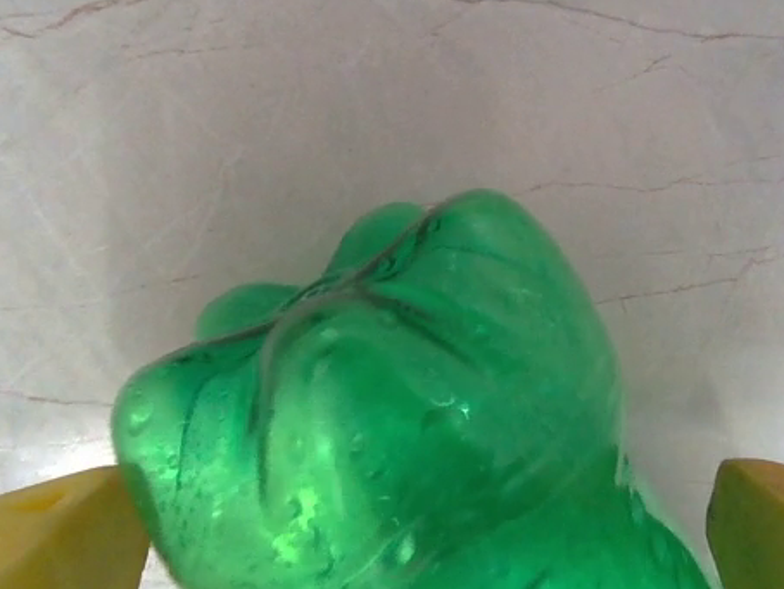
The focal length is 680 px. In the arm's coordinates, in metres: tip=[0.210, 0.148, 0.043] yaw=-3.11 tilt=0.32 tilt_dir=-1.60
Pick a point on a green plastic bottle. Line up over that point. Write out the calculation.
Green plastic bottle: pixel (408, 417)
Going straight down, the gripper lands at: (427, 501)
Gap right in the picture ≈ -0.002 m
Gap up in the picture ≈ 0.019 m
Picture right, in the arm's axes = (cos(yaw), sin(yaw)) = (cos(-3.11), sin(-3.11)) = (-1.000, -0.032)
Picture up, in the arm's axes = (-sin(yaw), cos(yaw)) = (0.032, -1.000)
Move = gap right * picture right + gap up * picture up = -0.002 * (-1.000, -0.032) + 0.019 * (0.032, -1.000) = (0.003, -0.019) m
Goal = tip + move = (0.210, 0.148) + (0.003, -0.019) = (0.213, 0.129) m
Distance to move = sqrt(0.003^2 + (-0.019)^2) = 0.019 m
Lined up already (within 0.02 m)? 0.019 < 0.02, so yes
